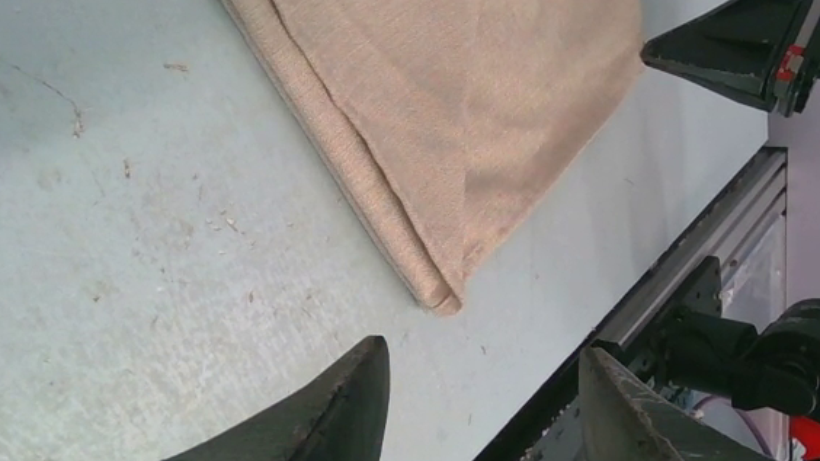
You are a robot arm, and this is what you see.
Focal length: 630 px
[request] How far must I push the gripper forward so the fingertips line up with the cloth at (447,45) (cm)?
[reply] Approximately 18.4 cm.
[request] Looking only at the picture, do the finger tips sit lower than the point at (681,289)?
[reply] Yes.
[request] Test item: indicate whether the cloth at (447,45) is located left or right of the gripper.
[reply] My answer: left.
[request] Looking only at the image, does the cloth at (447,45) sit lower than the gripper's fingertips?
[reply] No.
